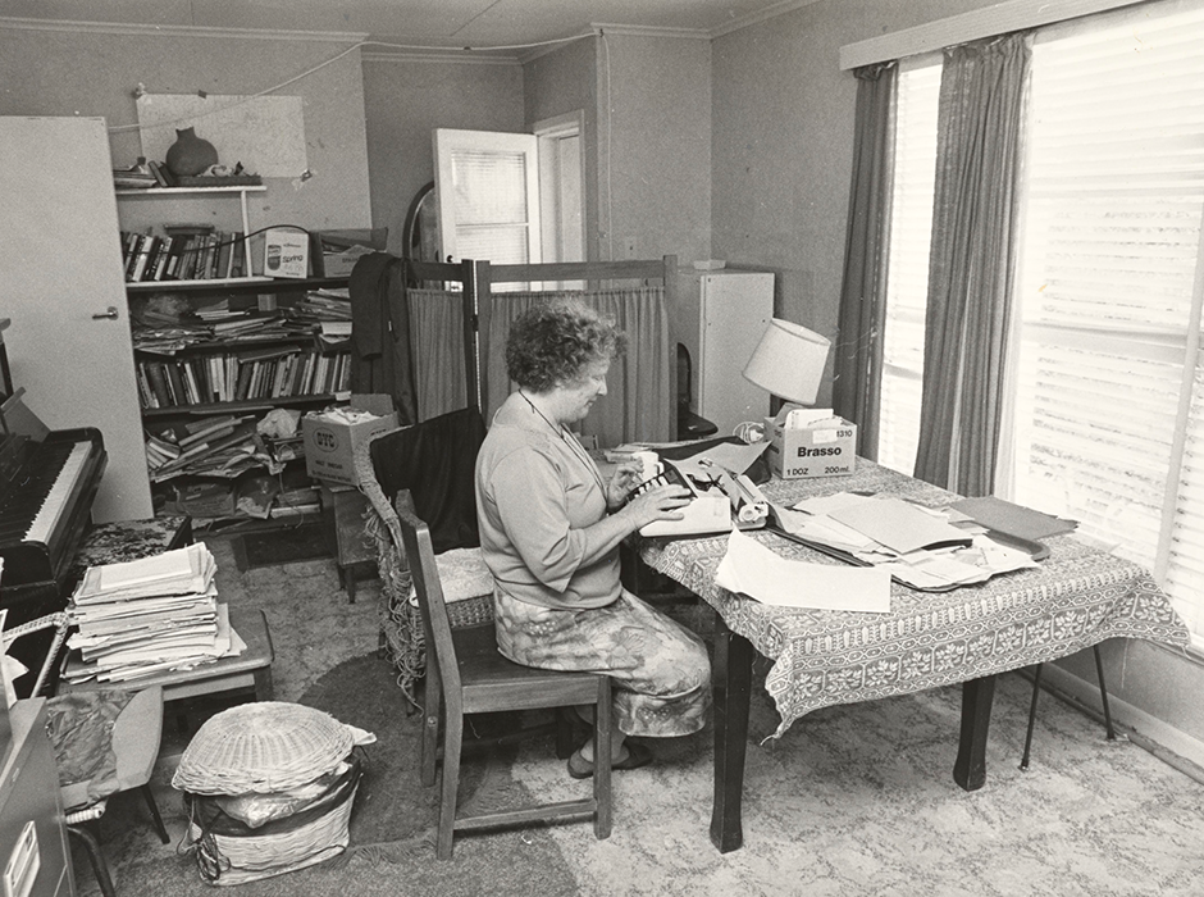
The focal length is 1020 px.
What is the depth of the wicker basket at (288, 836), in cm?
229.5
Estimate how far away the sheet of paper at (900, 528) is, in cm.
247.9
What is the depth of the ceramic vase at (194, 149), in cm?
465.2
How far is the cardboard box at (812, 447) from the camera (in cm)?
299.8
